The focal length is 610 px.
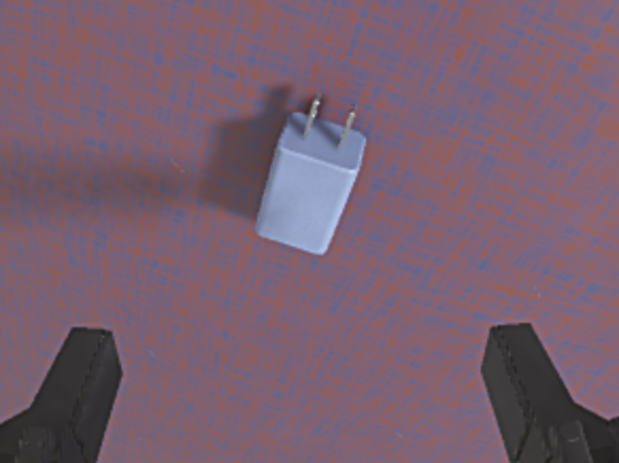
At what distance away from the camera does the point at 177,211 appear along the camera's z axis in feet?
0.89

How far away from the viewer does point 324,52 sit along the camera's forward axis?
0.652ft

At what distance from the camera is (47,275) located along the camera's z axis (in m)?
0.34

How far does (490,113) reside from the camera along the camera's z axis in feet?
0.66

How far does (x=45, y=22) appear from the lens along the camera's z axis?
0.694 feet

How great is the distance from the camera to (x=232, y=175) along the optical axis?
9.78 inches

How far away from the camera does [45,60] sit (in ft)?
0.74
